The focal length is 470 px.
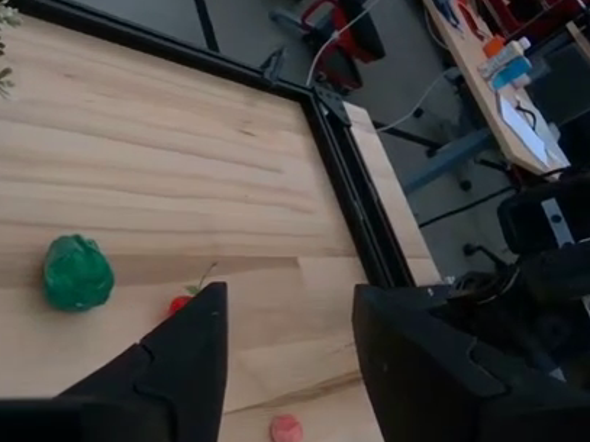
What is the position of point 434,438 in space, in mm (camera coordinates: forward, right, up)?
(72, 21, -33)

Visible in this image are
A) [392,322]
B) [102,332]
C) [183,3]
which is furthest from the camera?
[183,3]

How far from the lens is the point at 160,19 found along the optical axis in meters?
2.026

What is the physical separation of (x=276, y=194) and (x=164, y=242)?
0.589ft

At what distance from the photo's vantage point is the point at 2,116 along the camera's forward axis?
354 mm

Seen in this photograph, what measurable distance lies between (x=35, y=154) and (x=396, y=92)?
3.274 meters

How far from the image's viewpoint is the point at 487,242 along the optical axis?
334.0 cm

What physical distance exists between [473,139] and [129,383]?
88.21 inches

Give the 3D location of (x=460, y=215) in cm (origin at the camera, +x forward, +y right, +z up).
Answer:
(324.4, 108.8, 3.8)

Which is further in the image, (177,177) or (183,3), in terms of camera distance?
(183,3)

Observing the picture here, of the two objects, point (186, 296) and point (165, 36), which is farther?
point (165, 36)

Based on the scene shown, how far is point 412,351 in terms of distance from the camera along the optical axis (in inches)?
3.08

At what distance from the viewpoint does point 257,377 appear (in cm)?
41.1

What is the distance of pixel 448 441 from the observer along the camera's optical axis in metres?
0.068

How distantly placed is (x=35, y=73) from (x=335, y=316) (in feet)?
1.266

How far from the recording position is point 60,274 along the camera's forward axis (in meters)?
0.297

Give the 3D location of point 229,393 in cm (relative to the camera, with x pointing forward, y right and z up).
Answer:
(38.4, -5.5, -14.3)

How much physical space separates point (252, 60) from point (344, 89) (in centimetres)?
67.8

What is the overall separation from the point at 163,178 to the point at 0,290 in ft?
0.604

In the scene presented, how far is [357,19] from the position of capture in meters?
2.642

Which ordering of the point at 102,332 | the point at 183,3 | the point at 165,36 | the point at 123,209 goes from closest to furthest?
the point at 102,332 < the point at 123,209 < the point at 165,36 < the point at 183,3

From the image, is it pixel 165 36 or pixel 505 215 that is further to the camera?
pixel 165 36

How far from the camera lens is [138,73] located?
1.593 feet
